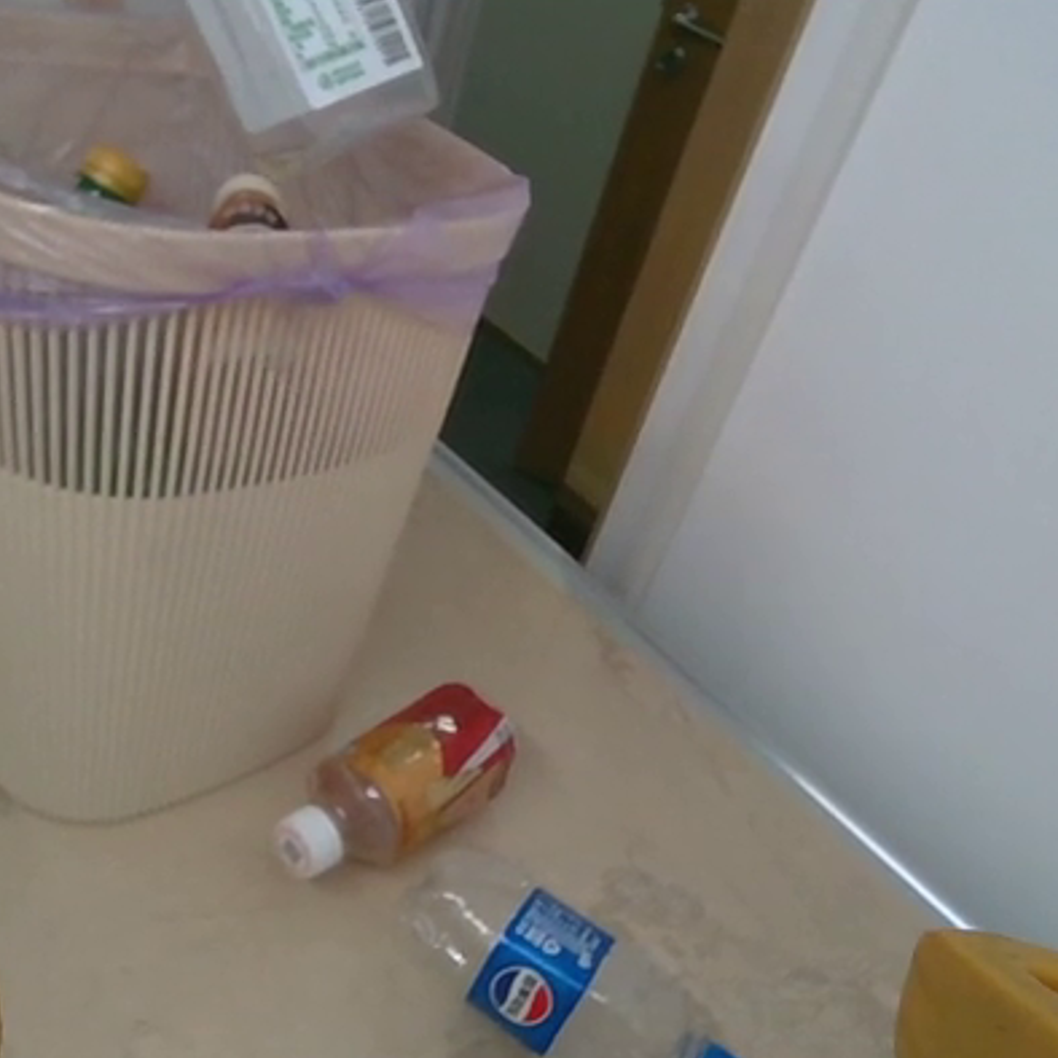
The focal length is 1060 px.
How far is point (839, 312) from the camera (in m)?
0.663
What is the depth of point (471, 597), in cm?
72.8
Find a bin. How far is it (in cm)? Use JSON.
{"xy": [157, 428], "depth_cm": 35.6}
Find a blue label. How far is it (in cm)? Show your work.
Position in the image: (538, 973)
Endpoints: (502, 1028), (576, 913)
Span in the image = √((576 - 502)² + (1028 - 913)²) = 137 px
Real span ≈ 5.8 cm
Distance from the camera = focal length × real span / span in the image = 1060 × 5.8 / 137 = 44.9 cm
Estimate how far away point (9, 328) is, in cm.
34.2
